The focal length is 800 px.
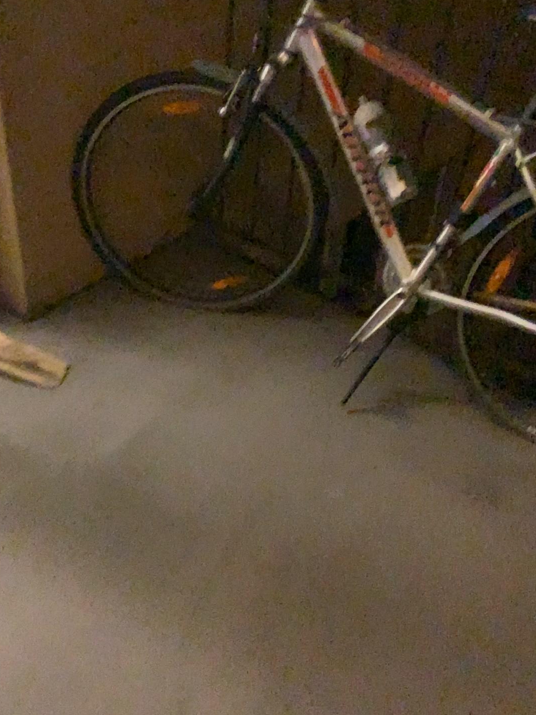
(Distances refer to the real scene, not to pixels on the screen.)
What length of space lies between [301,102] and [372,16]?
1172 mm

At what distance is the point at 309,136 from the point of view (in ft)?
6.86

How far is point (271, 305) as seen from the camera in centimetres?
238

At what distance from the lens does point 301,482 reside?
1.79m

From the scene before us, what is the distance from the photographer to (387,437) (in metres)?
1.94

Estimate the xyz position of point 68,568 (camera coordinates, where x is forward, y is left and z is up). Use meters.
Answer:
(1.56, 0.39, -0.42)

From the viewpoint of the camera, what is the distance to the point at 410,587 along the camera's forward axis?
1587mm

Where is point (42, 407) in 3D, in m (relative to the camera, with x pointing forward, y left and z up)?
(1.93, 0.55, -0.12)

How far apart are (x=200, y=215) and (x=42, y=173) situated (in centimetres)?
45

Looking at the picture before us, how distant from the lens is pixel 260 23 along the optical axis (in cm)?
243

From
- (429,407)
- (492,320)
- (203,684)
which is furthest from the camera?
(429,407)

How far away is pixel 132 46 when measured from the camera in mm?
2123

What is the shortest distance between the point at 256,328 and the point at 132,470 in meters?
0.65

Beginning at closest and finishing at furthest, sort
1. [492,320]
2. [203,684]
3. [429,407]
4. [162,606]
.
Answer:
[203,684]
[162,606]
[492,320]
[429,407]

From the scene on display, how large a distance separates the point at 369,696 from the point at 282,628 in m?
0.19

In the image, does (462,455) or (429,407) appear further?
(429,407)

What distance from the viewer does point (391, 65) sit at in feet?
5.81

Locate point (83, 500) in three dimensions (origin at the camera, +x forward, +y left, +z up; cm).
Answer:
(170, 39, -31)

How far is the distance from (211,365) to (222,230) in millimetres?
731

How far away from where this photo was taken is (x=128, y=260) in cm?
244

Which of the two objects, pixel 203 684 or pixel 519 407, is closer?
pixel 203 684

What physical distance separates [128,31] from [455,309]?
3.66 feet
